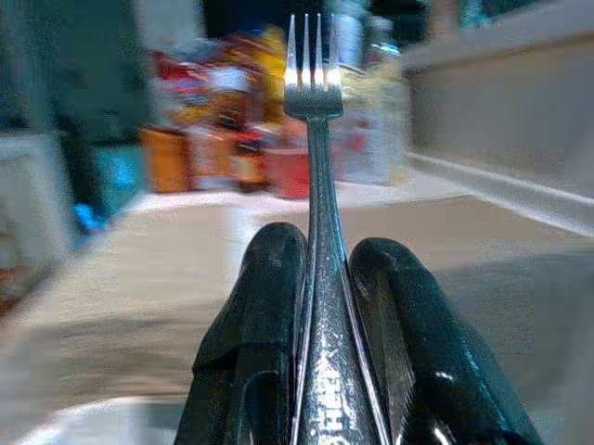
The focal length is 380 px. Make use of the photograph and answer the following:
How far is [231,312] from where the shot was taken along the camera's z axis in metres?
0.066

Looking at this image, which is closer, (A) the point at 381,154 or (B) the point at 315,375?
(B) the point at 315,375

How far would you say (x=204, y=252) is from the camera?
1.340ft

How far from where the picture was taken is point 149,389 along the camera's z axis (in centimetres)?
30.3

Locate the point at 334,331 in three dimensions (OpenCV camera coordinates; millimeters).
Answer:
(7, 22, 74)

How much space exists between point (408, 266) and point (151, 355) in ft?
0.908

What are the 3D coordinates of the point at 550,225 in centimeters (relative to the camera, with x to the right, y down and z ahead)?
(28.9, 0.5, 43.1)

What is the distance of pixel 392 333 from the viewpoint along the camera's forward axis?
0.064m

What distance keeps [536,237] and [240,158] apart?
1.518 ft

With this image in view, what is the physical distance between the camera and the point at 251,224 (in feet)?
1.652

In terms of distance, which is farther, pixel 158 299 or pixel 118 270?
pixel 118 270

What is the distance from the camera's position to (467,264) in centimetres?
34.3

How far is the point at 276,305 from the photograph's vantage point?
65 millimetres

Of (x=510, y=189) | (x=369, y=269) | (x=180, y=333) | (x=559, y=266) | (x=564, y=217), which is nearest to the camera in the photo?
(x=369, y=269)

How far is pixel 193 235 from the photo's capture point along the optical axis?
46.8cm

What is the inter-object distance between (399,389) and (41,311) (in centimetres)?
32.2

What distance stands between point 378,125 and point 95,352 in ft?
1.709

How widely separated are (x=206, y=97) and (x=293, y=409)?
662 millimetres

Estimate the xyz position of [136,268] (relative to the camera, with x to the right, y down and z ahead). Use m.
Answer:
(-0.164, 0.047, 0.373)

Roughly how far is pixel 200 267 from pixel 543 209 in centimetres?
41.9

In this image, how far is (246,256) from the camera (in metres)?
0.087

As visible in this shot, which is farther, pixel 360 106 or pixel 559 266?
pixel 360 106

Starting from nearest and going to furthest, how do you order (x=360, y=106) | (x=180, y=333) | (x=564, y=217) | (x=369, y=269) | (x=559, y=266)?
(x=369, y=269), (x=180, y=333), (x=559, y=266), (x=564, y=217), (x=360, y=106)
